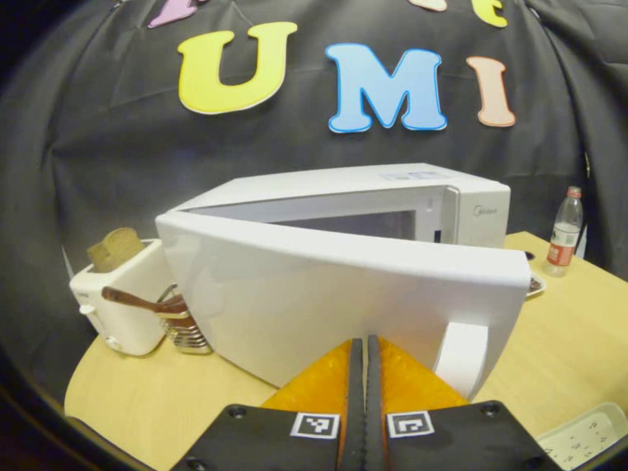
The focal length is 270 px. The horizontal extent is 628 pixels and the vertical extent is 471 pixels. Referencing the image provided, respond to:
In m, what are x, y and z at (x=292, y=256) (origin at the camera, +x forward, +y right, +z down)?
(0.162, -0.013, 0.014)

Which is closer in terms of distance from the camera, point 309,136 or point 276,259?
point 276,259

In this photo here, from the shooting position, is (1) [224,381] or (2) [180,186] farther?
(2) [180,186]

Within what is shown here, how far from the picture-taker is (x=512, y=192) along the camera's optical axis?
0.705m

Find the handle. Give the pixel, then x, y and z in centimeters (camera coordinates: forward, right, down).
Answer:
(460, 354), at (10.0, 6.6, 6.6)

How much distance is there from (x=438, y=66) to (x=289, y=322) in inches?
34.74

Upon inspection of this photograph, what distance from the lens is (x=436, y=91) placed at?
631 millimetres

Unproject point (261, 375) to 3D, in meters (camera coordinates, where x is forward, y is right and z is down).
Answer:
(0.305, -0.080, 0.212)

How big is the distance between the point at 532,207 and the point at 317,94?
87.1 cm

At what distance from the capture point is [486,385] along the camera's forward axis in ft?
0.792

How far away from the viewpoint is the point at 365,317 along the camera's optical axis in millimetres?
150

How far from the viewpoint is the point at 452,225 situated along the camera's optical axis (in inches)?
10.86

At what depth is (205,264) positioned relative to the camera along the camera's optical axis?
23.3 centimetres

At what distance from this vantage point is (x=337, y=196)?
0.922 feet

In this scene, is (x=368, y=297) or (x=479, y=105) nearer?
(x=368, y=297)

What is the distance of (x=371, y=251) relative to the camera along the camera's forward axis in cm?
14.0

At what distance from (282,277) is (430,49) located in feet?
2.926

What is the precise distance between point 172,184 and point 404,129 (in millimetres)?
695
